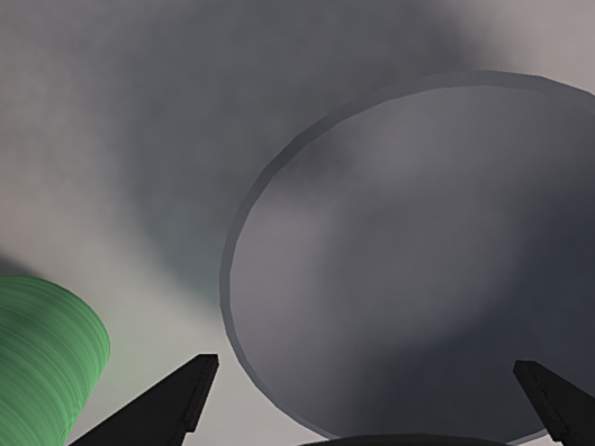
Estimate the camera's range to the point at (260, 48).
11 cm.

Tell me the distance from the viewpoint to the bowl near (454, 257).
12 cm.

Need depth of the point at (586, 190) from the camera.
10 cm.

